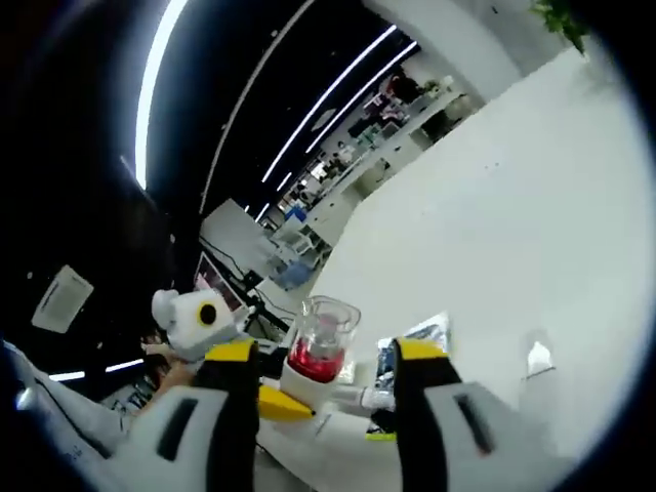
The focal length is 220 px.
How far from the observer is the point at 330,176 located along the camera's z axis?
5.219m

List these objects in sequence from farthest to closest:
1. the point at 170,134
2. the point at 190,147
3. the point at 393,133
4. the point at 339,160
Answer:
the point at 339,160
the point at 393,133
the point at 190,147
the point at 170,134

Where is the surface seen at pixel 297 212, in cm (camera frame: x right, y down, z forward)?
(-53.2, -61.0, 399.5)

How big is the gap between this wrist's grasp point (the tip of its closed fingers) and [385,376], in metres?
0.179

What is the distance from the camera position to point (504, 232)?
0.764 feet

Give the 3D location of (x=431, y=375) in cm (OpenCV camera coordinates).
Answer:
(4.3, 5.4, 6.9)

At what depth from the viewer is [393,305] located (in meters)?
0.350

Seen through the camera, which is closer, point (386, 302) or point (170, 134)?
point (386, 302)

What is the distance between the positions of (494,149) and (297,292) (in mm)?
3541

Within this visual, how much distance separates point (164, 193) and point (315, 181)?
138.29 inches

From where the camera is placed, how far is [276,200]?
547.6 centimetres

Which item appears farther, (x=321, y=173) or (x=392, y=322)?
(x=321, y=173)

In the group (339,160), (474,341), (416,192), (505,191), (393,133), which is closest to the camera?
(474,341)

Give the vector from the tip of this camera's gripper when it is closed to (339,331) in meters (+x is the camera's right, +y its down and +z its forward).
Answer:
(-0.003, -0.003, -0.004)

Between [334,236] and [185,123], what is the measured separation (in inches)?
112.63

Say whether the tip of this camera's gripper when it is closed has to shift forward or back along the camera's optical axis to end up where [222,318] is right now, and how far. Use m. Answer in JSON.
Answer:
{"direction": "forward", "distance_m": 0.078}

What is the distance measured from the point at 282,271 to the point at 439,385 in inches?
169.29

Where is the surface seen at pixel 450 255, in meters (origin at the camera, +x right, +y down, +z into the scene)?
(0.204, 0.017, 0.312)

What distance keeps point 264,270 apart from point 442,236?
4.546m

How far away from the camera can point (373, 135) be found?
461.9cm

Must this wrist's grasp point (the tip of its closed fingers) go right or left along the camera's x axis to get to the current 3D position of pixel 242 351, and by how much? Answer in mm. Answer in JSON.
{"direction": "left", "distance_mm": 49}

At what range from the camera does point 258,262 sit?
467.8 centimetres

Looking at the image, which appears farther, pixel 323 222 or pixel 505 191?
pixel 323 222

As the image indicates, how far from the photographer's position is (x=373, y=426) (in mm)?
186

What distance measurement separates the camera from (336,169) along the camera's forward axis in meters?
5.257

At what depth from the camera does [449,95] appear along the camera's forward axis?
177.8 centimetres

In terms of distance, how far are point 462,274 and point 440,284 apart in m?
0.040
